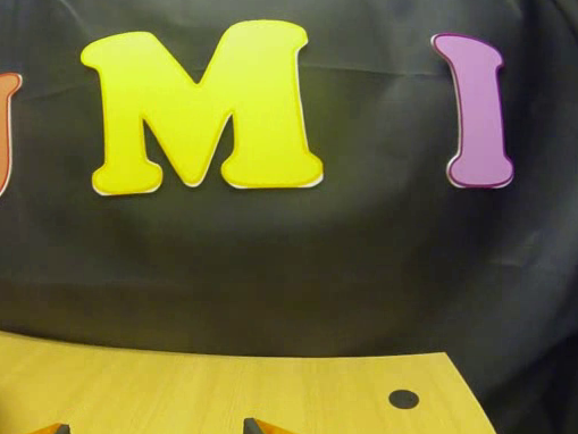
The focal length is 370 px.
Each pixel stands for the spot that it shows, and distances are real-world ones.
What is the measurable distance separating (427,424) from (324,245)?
37.4 cm

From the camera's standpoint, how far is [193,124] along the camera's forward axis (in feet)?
1.667

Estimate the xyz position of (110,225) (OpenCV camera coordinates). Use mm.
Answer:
(-278, 11, 524)

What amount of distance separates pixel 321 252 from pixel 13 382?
1.934 ft

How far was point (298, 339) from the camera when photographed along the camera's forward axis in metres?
0.633

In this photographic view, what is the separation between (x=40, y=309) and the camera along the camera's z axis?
55.1cm

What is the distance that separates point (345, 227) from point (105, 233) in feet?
1.252

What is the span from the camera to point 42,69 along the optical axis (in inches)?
18.23

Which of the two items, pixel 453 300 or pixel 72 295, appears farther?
pixel 453 300

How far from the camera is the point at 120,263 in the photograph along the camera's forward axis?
0.543m

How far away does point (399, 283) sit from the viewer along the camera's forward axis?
611mm

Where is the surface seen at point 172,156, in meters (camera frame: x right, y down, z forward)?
(-0.167, -0.105, 0.514)

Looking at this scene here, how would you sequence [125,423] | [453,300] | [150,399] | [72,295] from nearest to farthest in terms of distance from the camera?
[125,423]
[150,399]
[72,295]
[453,300]

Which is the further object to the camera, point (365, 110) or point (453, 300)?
point (453, 300)

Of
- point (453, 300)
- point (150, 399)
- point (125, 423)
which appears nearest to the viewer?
point (125, 423)

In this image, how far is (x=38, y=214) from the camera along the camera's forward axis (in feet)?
1.645

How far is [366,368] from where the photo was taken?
63.5 centimetres

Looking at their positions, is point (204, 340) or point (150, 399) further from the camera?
point (204, 340)

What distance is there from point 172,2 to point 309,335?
69.6cm

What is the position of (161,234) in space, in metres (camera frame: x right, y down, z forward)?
(-0.195, 0.030, 0.536)

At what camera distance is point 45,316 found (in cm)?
55.8

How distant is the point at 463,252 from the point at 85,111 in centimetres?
68.7

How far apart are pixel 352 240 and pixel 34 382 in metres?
0.604
